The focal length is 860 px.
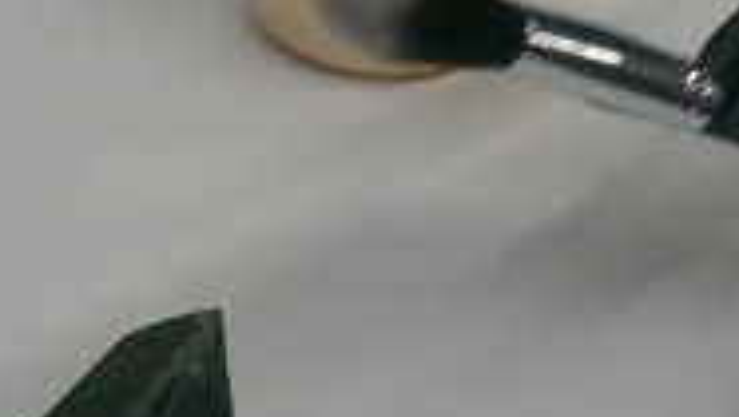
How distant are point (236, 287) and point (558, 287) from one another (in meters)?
0.09

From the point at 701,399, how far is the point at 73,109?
22.0cm

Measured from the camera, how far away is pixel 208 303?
0.24m

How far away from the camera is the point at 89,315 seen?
0.23 meters

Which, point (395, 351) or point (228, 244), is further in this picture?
point (228, 244)

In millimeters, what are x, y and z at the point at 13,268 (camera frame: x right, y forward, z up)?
(-97, 242, -17)

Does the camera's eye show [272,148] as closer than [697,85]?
No

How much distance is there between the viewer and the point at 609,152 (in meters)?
0.31

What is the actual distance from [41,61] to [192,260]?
115 millimetres

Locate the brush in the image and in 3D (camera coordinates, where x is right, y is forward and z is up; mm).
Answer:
(494, 29), at (23, 159, 32)

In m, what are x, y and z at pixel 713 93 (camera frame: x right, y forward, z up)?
(0.069, 0.171, 0.023)

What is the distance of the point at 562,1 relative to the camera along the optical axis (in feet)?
1.30

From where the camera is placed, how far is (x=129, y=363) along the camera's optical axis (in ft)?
0.28

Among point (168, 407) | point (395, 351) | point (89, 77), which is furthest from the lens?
point (89, 77)

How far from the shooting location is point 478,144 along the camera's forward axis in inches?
12.08

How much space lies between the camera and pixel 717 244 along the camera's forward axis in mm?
277

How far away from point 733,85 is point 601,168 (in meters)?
0.13

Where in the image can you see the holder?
(288, 1)

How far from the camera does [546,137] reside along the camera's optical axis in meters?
0.31
